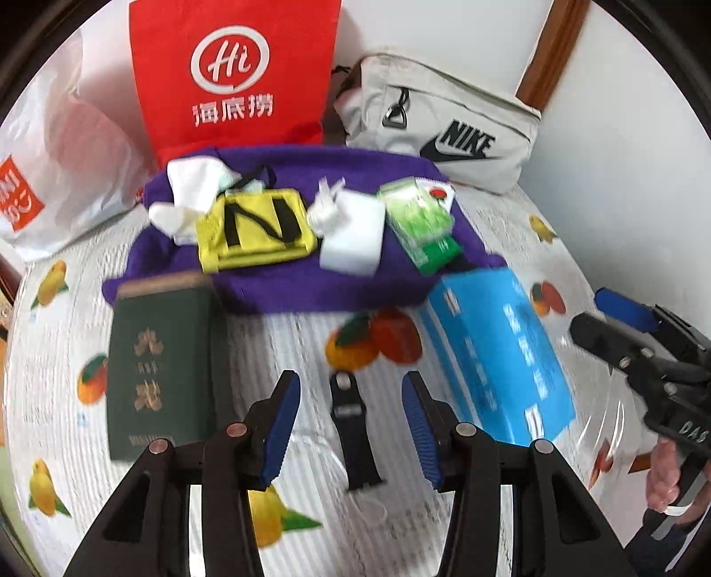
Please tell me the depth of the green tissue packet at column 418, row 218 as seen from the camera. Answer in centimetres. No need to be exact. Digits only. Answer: 26
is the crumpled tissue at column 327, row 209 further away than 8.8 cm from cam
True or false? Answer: True.
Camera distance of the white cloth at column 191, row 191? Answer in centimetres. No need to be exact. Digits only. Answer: 22
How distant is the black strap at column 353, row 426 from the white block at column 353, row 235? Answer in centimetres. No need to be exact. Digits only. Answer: 16
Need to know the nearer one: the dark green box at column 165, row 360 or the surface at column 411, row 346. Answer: dark green box at column 165, row 360
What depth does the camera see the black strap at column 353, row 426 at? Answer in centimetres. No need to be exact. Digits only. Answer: 19
